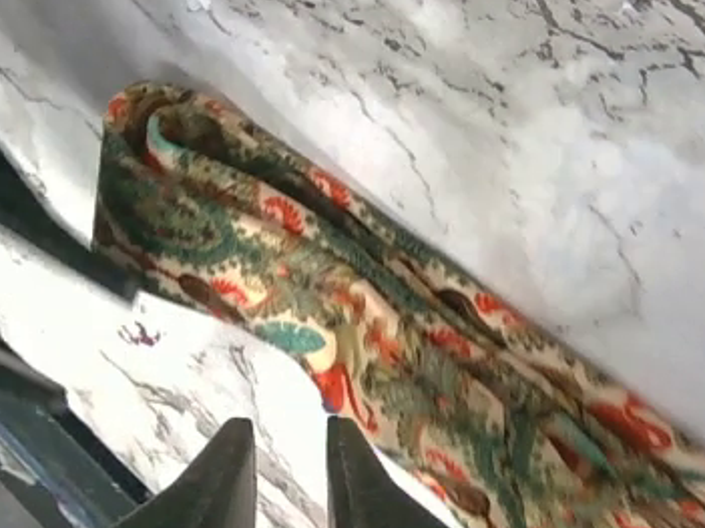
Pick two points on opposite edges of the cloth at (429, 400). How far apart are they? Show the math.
Actual span ≈ 4.1 cm
Endpoints: (390, 455), (501, 302)
Span in the image = √((501 − 390)² + (455 − 302)²) = 189 px
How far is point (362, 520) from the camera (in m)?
0.09
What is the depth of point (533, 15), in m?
0.12
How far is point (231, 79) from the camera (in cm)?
17.4
